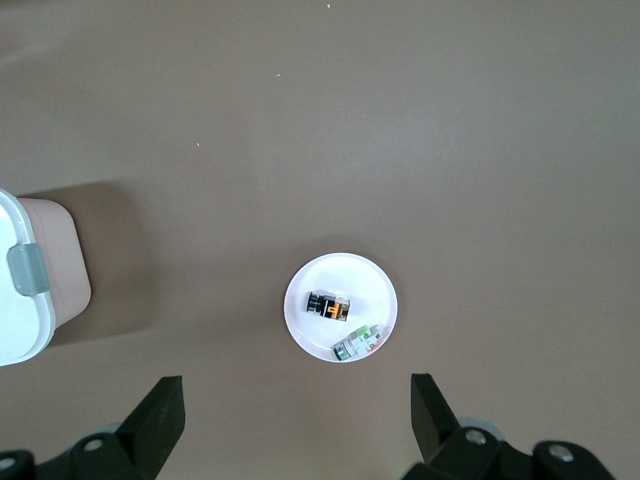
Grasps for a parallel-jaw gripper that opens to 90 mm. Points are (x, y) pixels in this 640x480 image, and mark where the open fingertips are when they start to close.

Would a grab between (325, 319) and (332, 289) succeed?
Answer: Yes

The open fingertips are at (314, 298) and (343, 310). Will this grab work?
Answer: No

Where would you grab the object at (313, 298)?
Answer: [[327, 283], [331, 325]]

